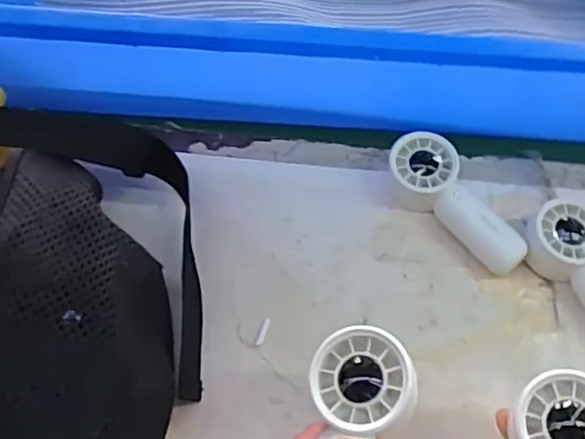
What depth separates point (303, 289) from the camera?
1.342ft

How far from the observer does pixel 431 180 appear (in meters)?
0.417

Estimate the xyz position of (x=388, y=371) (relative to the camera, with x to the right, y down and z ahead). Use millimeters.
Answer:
(45, 69, 290)

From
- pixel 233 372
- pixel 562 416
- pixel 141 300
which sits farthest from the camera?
pixel 233 372

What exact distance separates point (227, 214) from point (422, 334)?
0.151m

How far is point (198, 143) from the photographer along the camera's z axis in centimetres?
46.6

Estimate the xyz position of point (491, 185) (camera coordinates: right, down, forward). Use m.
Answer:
(0.146, -0.025, 0.447)

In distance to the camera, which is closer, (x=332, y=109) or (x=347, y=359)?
(x=347, y=359)

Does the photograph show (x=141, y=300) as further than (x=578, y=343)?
No

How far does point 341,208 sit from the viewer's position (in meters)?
0.438

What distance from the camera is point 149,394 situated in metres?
0.335

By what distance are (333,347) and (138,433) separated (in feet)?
0.362

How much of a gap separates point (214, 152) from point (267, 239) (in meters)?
0.084

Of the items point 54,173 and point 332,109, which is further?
point 332,109

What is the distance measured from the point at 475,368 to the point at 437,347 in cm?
2.6

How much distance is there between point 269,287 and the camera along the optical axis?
408 millimetres

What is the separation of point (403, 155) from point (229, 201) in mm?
123

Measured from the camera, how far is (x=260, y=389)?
0.383m

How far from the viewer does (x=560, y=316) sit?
0.397 meters

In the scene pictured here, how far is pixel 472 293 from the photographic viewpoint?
40.5cm

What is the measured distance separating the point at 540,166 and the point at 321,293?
0.631 feet

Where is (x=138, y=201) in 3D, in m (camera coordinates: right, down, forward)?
(-0.099, -0.013, 0.423)

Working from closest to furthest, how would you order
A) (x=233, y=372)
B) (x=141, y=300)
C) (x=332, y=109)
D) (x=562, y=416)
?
(x=562, y=416), (x=141, y=300), (x=233, y=372), (x=332, y=109)
